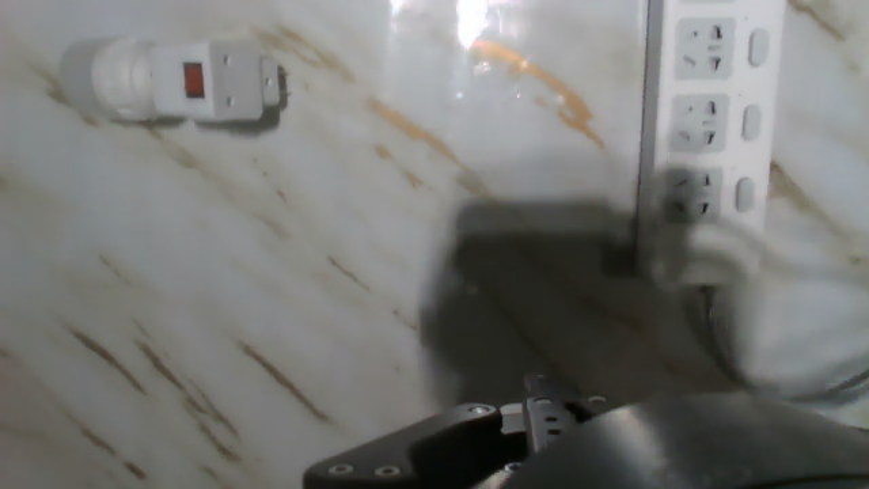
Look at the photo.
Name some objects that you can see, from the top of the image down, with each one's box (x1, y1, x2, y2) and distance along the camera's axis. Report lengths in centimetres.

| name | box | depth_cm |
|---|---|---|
| white power strip | [637, 0, 786, 284] | 36.1 |
| white plug adapter | [60, 38, 281, 122] | 35.4 |

